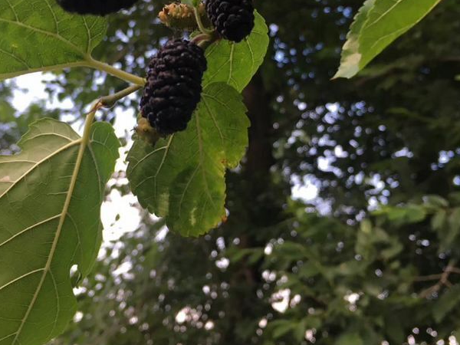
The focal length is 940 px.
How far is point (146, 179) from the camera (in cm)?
27.5
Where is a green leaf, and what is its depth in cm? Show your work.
Position in the image: (192, 163)
Edge pixels: (161, 215), (236, 91)
Span in the image = √((236 - 161)² + (215 - 91)²) = 145 px
True span ≈ 4.3 cm
Distance from the camera = focal length · true span / span in the image = 940 · 4.3 / 145 = 27.9 cm
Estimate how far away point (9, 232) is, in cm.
26.8
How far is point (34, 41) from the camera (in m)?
0.264
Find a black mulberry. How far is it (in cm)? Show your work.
Position in the image: (173, 86)
Edge pixels: (159, 133), (185, 40)
Span in the image = √((185 - 159)² + (133 - 40)²) = 97 px
True span ≈ 2.4 cm
Distance from the camera = focal length · true span / span in the image = 940 · 2.4 / 97 = 23.3 cm
